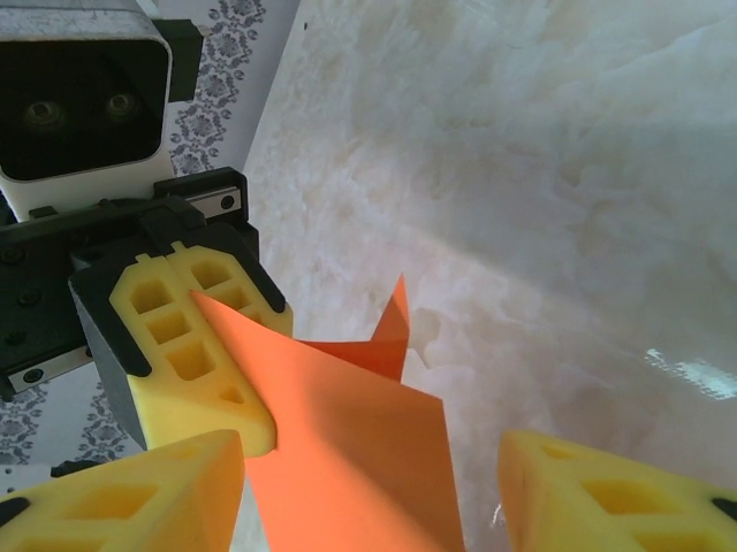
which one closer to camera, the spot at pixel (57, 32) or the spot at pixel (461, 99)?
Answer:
The spot at pixel (57, 32)
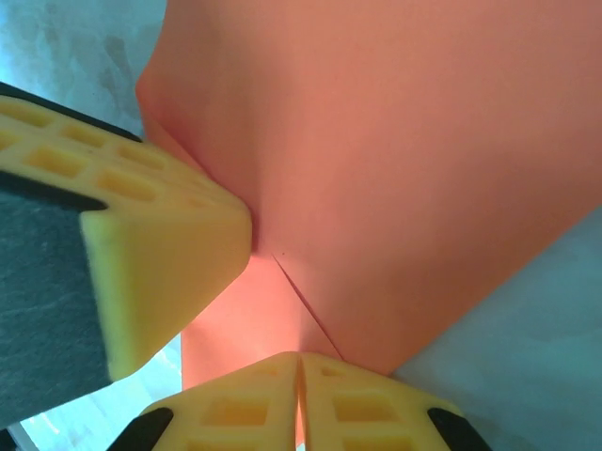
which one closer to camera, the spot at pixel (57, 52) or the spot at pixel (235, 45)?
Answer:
The spot at pixel (235, 45)
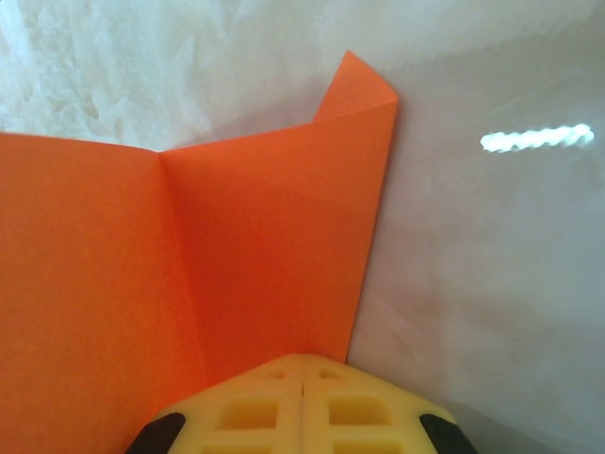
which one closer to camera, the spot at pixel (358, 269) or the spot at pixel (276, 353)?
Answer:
The spot at pixel (358, 269)
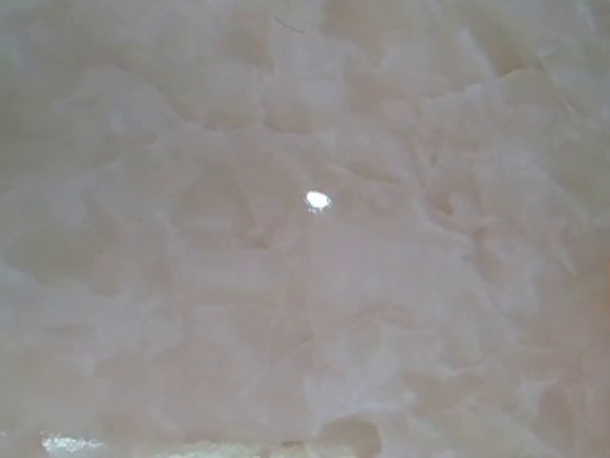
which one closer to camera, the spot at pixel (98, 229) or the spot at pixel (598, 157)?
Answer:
The spot at pixel (98, 229)
